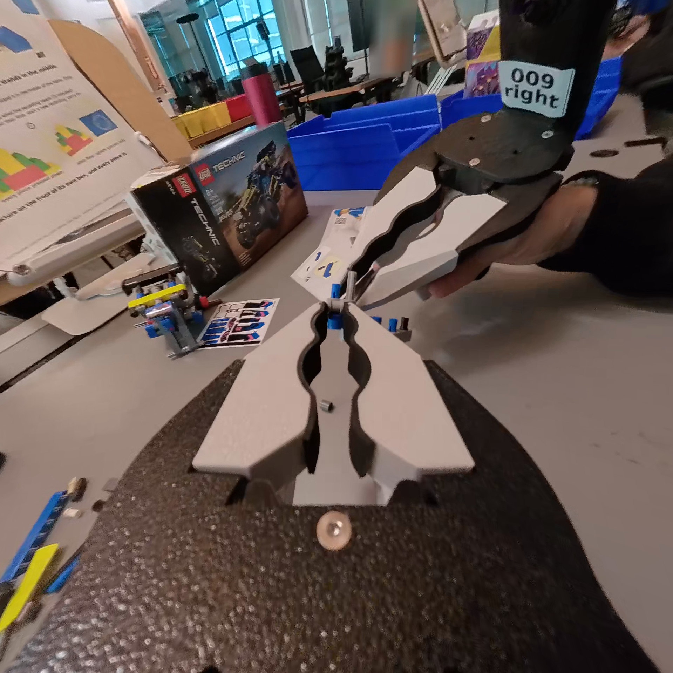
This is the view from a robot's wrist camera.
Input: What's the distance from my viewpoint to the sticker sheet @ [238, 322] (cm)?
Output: It's roughly 32.7 cm from the lens.
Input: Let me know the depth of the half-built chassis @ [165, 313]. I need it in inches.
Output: About 10.8 in from the camera.
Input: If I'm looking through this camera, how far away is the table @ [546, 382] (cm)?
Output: Looks like 19.8 cm.
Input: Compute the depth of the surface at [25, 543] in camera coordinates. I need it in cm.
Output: Depth: 18.7 cm.
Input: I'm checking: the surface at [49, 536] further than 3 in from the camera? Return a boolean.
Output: true
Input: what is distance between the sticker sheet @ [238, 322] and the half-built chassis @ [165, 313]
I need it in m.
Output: Around 0.074 m, point to point.
